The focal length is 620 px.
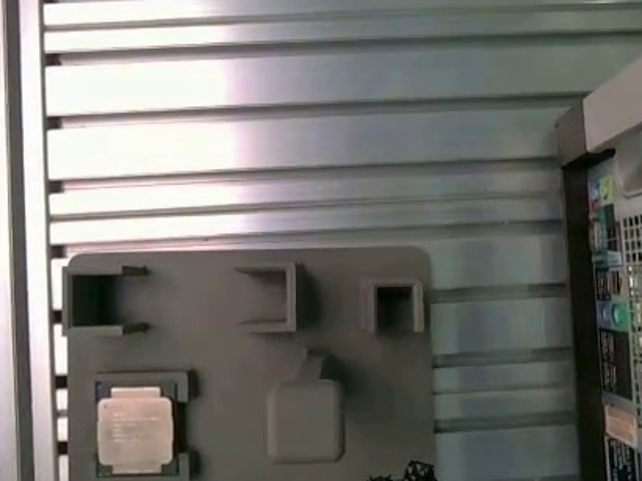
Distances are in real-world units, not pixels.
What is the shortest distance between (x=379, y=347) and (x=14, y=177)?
24.8cm

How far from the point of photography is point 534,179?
383mm

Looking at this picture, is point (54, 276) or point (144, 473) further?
point (54, 276)

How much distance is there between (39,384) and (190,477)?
0.11 m

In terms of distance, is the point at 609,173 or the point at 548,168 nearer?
the point at 609,173

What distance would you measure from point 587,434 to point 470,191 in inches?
6.37

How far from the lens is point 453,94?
38.8 centimetres

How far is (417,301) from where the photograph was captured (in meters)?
0.34

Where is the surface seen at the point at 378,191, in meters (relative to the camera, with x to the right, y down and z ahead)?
(0.036, -0.030, 0.386)

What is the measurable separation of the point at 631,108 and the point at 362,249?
16.8cm

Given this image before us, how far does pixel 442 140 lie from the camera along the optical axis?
0.39 meters

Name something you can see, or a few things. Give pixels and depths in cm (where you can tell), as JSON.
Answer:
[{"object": "grey block", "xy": [310, 348]}, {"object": "cpu", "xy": [135, 426], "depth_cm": 35.8}]

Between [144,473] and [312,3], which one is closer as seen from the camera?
[144,473]

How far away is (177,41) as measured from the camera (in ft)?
1.30

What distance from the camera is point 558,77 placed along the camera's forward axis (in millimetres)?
386

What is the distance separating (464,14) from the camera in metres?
0.39

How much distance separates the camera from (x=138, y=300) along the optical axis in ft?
1.25

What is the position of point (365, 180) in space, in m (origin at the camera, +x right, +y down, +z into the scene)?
(0.028, -0.037, 0.387)
